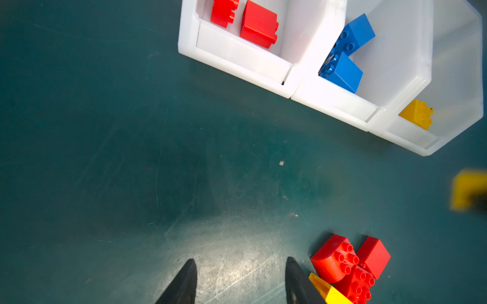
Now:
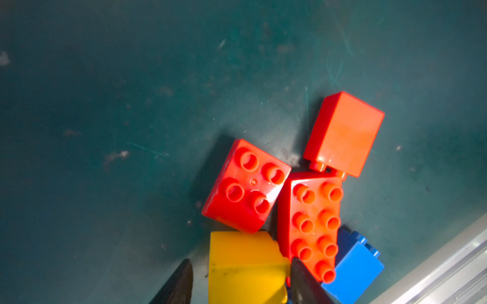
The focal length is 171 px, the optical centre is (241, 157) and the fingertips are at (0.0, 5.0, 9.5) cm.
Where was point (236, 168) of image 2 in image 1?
[341, 249]
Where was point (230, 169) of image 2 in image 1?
[339, 248]
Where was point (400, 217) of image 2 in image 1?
out of view
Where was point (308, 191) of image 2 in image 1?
[362, 273]
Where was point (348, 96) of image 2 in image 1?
[381, 242]
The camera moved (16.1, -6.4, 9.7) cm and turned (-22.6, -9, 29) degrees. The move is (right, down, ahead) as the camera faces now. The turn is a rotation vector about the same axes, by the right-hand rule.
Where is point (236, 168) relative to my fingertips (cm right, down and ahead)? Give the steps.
Same point in image 1: (341, 249)
Lens distortion: small
Corrected for the turn = (341, 249) rotated by (22.6, 9, -29) degrees = (390, 115)
Parallax in x = 390 − 236 = 154 px
Pixels from centre = 390 − 241 = 149 px
Depth = (focal length × move right − pixels from centre × move ahead) ÷ parallax = (171 × 16.1 − 149 × 9.7) ÷ 154 = (2753.1 − 1445.3) ÷ 154 = 1307.8 ÷ 154 = 8.5 cm
Right of the camera = (x − centre x) × depth ÷ focal length = (236 − 241) × 8.5 ÷ 171 = -0.2 cm
Down from the camera = (y − centre y) × depth ÷ focal length = (168 − 157) × 8.5 ÷ 171 = 0.5 cm
From the fingertips = (right, down, depth) − fingertips = (-0.2, 0.5, 8.5) − (0.0, 5.0, 9.5) = (-0.2, -4.5, -1.0) cm
Is that point where the fingertips would close? no
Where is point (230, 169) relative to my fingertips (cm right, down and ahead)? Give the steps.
Same point in image 1: (339, 248)
Lens distortion: small
Corrected for the turn = (339, 248) rotated by (22.6, 9, -29) degrees = (387, 115)
Parallax in x = 387 − 230 = 157 px
Pixels from centre = 387 − 241 = 146 px
Depth = (focal length × move right − pixels from centre × move ahead) ÷ parallax = (171 × 16.1 − 146 × 9.7) ÷ 157 = (2753.1 − 1416.2) ÷ 157 = 1336.9 ÷ 157 = 8.5 cm
Right of the camera = (x − centre x) × depth ÷ focal length = (230 − 241) × 8.5 ÷ 171 = -0.5 cm
Down from the camera = (y − centre y) × depth ÷ focal length = (169 − 157) × 8.5 ÷ 171 = 0.6 cm
From the fingertips = (right, down, depth) − fingertips = (-0.5, 0.6, 8.5) − (0.0, 5.0, 9.5) = (-0.5, -4.4, -1.0) cm
Is that point where the fingertips would close? no
